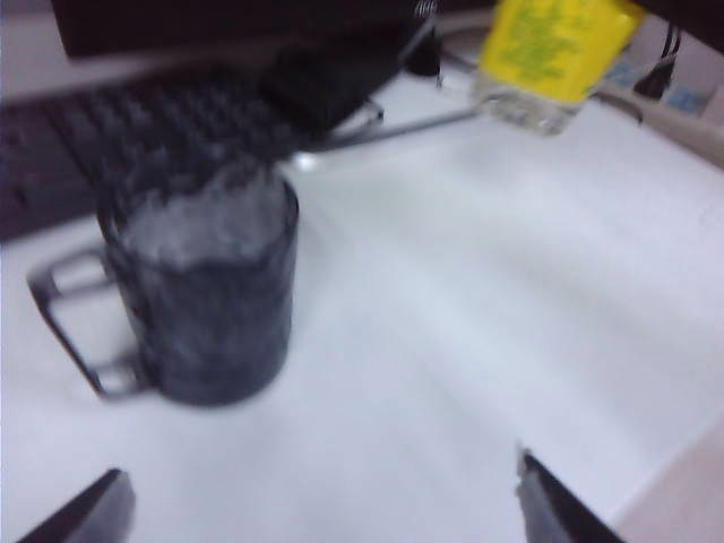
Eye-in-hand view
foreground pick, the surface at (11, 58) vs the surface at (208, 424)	surface at (208, 424)
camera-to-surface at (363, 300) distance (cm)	31
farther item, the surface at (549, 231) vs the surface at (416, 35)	surface at (416, 35)
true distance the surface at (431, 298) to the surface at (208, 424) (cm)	15
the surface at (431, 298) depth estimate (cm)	32
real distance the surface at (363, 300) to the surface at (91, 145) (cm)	21
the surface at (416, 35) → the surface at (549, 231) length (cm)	25
